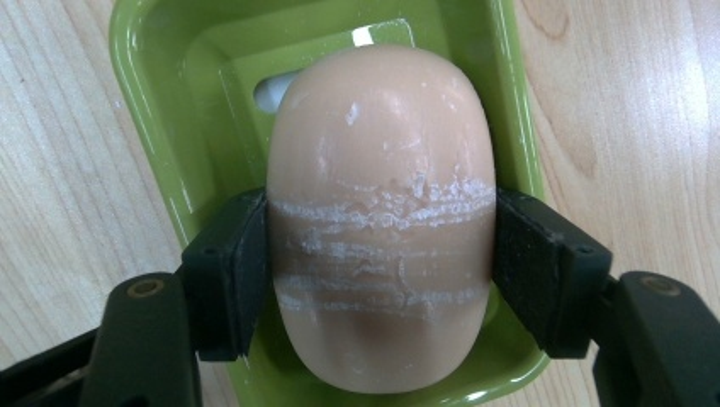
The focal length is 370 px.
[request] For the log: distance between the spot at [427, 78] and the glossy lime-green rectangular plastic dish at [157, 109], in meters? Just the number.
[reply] 0.058
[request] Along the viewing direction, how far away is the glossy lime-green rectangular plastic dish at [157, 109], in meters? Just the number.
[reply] 0.080
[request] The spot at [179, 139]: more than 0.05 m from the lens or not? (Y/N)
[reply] Y.
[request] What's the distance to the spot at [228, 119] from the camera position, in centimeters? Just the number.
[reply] 10.8
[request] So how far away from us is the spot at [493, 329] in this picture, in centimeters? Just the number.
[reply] 11.9
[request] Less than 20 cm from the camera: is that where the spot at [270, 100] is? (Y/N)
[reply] Y.
